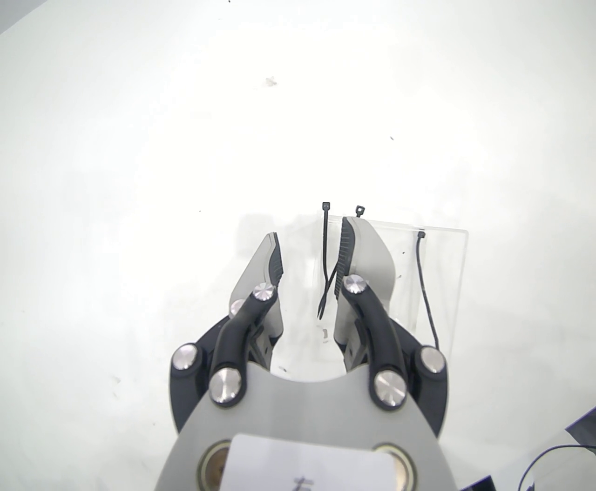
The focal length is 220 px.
- What's the camera depth reading for the point at column 540, row 403? Tell me briefly.
- Depth: 0.189m.
- Verify: the point at column 371, row 348 has smaller depth from the camera than the point at column 342, row 36.
- Yes
- How far is the point at column 468, row 222 from where the picture was taken? Answer in a sentence.
- It's 0.181m away.
